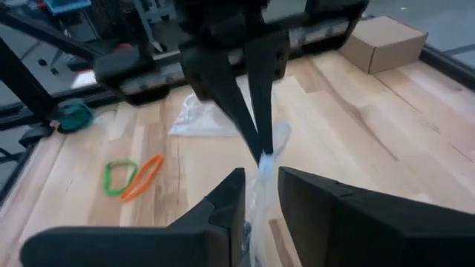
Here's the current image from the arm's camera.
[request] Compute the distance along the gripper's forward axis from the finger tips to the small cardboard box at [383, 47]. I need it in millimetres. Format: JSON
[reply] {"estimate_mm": 338}
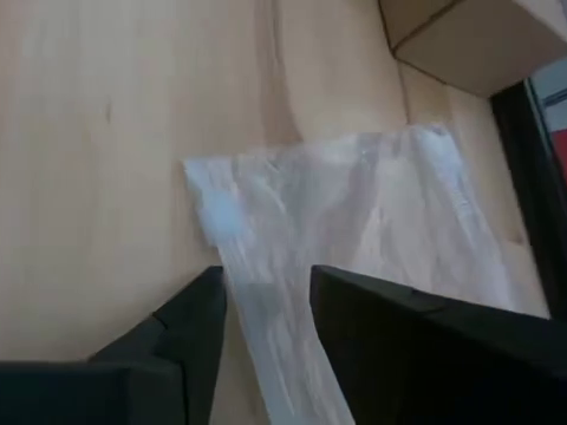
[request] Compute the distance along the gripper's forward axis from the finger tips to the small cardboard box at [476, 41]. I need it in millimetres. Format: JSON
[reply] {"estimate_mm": 127}
